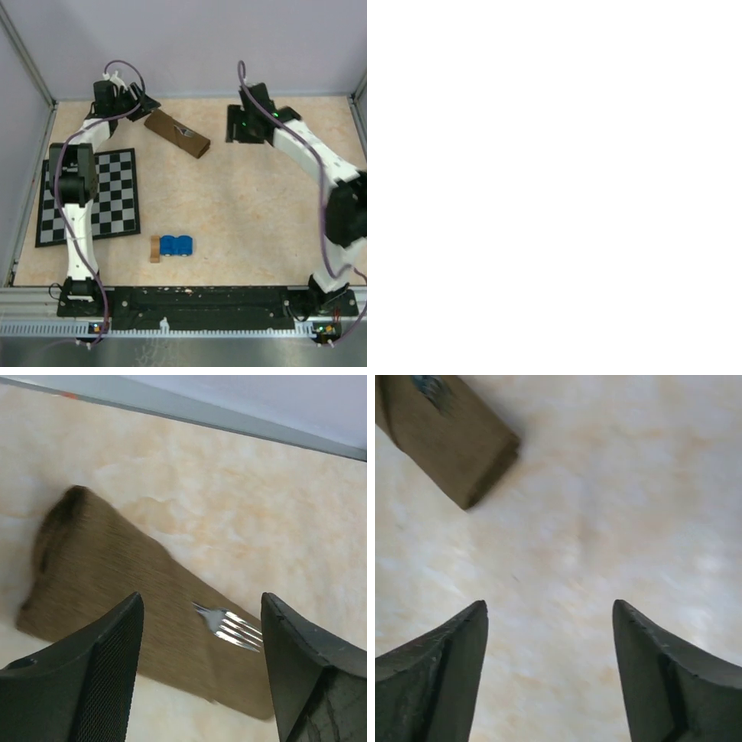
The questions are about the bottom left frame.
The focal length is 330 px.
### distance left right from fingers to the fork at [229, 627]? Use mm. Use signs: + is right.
21

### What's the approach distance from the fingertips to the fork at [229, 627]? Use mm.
50

